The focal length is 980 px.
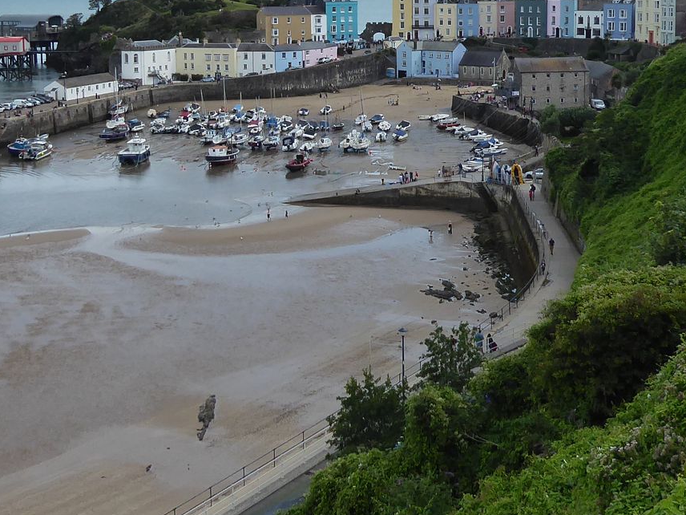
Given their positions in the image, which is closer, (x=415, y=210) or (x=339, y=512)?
(x=339, y=512)

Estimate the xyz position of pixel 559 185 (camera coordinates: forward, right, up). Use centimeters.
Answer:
(3918, 866, 291)

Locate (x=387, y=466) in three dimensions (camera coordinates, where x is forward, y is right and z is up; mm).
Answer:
(14801, 649, -2983)

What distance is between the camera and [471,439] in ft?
48.9

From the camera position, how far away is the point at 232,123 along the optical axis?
237 ft

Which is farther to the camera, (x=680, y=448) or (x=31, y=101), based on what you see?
(x=31, y=101)

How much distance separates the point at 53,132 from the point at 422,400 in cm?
6045

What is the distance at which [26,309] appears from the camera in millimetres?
30289

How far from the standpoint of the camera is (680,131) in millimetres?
32031

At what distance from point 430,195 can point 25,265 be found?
19.5 meters

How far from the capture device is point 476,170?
52.0 metres

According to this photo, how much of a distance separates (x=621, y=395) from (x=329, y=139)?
52.7m

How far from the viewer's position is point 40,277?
33615 millimetres

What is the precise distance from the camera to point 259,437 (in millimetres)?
21969

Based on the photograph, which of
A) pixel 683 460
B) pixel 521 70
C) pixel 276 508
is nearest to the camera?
pixel 683 460

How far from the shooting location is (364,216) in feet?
144

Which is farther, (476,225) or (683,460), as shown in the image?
(476,225)

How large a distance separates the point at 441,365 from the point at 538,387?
2.87m

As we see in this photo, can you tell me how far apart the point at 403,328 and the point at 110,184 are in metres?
27.9

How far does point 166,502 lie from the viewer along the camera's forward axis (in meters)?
19.5

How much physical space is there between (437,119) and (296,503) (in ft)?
182

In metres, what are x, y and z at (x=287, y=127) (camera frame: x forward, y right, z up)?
(69.66, -3.98, 9.31)

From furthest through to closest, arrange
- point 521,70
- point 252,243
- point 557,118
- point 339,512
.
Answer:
point 521,70 > point 557,118 > point 252,243 > point 339,512
